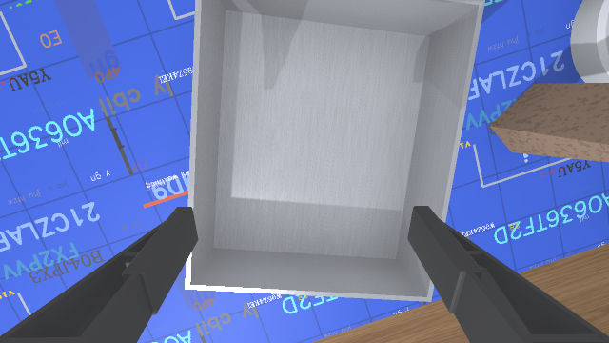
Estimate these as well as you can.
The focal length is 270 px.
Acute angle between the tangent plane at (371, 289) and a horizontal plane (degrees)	89°
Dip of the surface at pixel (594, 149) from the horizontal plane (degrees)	90°
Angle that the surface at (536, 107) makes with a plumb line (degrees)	12°
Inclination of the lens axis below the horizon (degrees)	81°
